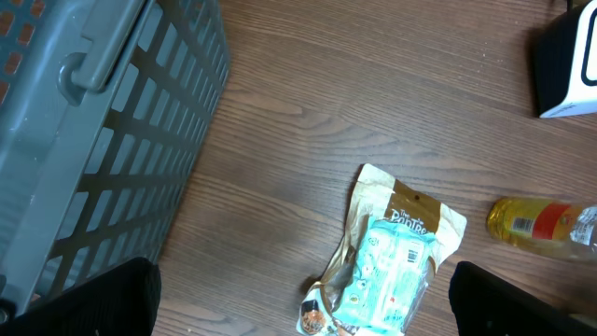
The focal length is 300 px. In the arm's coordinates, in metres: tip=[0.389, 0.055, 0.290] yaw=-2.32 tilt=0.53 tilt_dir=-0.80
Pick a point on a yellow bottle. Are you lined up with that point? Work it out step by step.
Yellow bottle: at (546, 225)
Where the gripper would land: (291, 212)
Error right in the image ≈ 0.264 m
Error up in the image ≈ -0.005 m
Image right, in the arm's axes = (cos(yaw), sin(yaw)) = (cos(-2.32), sin(-2.32)) = (-0.681, -0.732)
Image up, in the arm's axes = (-sin(yaw), cos(yaw)) = (0.732, -0.681)
Move = error right × image right + error up × image up = 0.264 × (-0.681, -0.732) + (-0.005) × (0.732, -0.681) = (-0.183, -0.190) m
Goal = tip + move = (0.389, 0.055) + (-0.183, -0.190) = (0.206, -0.135) m
Length of the move = √((-0.183)² + (-0.190)²) = 0.264 m
Lined up (within 0.02 m)? 0.264 ≥ 0.02, so no
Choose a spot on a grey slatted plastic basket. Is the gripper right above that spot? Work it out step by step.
Grey slatted plastic basket: at (115, 64)
Where the gripper would land: (291, 212)
Error right in the image ≈ -0.085 m
Error up in the image ≈ 0.084 m
Image right, in the arm's axes = (cos(yaw), sin(yaw)) = (cos(-2.32), sin(-2.32)) = (-0.681, -0.732)
Image up, in the arm's axes = (-sin(yaw), cos(yaw)) = (0.732, -0.681)
Move = error right × image right + error up × image up = -0.085 × (-0.681, -0.732) + 0.084 × (0.732, -0.681) = (0.119, 0.005) m
Goal = tip + move = (0.389, 0.055) + (0.119, 0.005) = (0.508, 0.060) m
Length of the move = √(0.119² + 0.005²) = 0.119 m
Lined up (within 0.02 m)? 0.119 ≥ 0.02, so no
